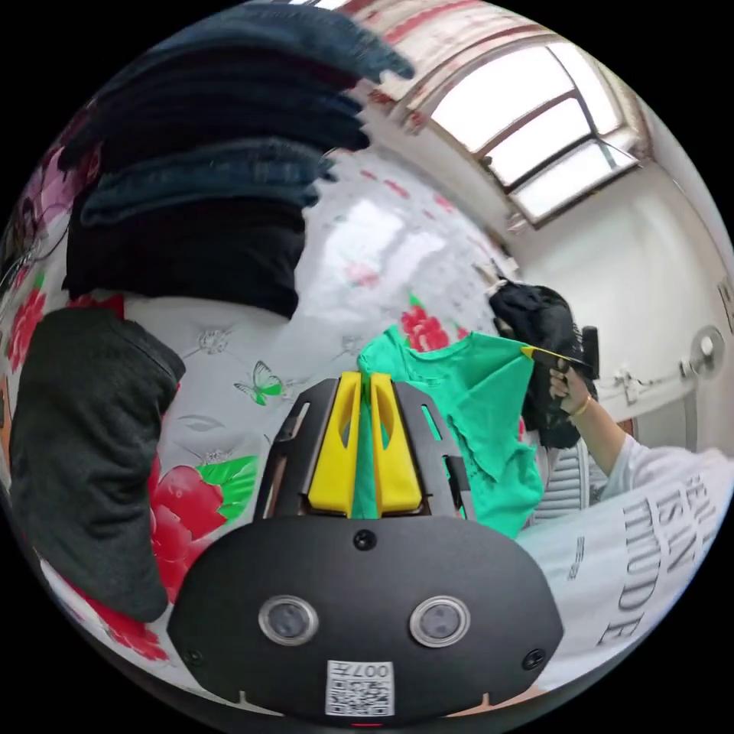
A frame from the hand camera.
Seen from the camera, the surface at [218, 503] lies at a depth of 0.151 m.
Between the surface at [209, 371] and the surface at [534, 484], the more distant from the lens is the surface at [534, 484].
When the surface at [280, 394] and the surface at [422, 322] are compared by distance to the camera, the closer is the surface at [280, 394].
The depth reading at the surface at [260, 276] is 0.214 m.
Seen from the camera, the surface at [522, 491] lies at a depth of 0.415 m.
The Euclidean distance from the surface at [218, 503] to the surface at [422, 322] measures 0.429 m.
